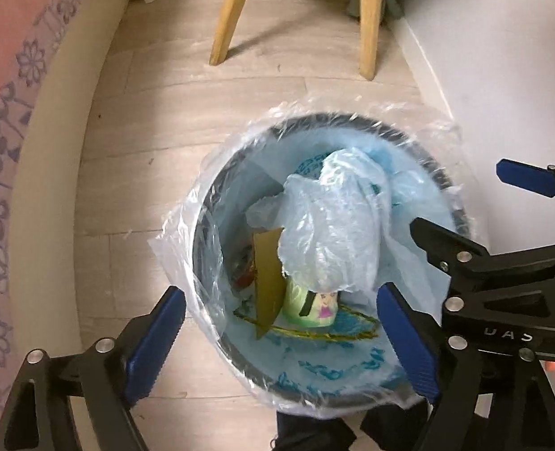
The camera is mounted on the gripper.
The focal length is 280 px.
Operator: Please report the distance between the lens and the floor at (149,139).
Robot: It's roughly 51.5 cm from the lens.
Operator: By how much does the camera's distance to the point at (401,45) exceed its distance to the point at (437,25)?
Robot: I'd say 17.2 cm.
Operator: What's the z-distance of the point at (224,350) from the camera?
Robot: 17.2 cm, roughly.
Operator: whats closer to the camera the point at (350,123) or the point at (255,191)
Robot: Should be the point at (350,123).
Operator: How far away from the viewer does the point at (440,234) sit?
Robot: I'd estimate 11.5 cm.
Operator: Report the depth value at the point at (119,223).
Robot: About 47.8 cm from the camera.
